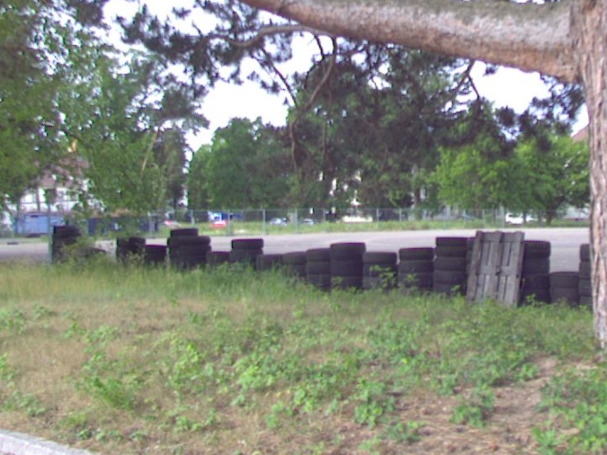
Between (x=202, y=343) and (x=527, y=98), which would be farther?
(x=527, y=98)

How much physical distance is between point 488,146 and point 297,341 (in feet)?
16.4

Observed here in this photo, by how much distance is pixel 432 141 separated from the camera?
12.9 m

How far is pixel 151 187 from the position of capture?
61.4 feet

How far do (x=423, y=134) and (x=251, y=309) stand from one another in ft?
12.6

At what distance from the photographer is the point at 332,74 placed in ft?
38.0

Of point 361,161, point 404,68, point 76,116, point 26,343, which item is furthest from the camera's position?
point 76,116

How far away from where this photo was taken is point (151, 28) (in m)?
12.7

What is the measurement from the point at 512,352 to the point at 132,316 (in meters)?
5.80

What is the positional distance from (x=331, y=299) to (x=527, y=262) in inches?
116

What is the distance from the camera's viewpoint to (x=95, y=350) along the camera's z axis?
8751 millimetres

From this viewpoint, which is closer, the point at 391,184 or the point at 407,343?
the point at 407,343

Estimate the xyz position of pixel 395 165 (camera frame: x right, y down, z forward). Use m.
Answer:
(1.27, -0.83, 12.17)

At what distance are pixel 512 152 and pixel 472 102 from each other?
139 cm

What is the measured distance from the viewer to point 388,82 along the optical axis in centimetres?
1214

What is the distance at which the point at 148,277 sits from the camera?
17.4 m

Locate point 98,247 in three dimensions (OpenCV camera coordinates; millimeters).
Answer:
(-3840, 370, 17365)

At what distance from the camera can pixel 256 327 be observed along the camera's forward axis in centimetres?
899

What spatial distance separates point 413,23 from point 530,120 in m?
5.30

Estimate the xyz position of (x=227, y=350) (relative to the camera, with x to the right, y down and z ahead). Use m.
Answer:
(-0.71, 1.13, 8.67)

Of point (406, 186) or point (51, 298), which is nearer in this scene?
point (406, 186)

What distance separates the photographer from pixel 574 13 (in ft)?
21.7

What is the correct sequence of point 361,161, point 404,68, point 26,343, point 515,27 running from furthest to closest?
1. point 361,161
2. point 404,68
3. point 26,343
4. point 515,27
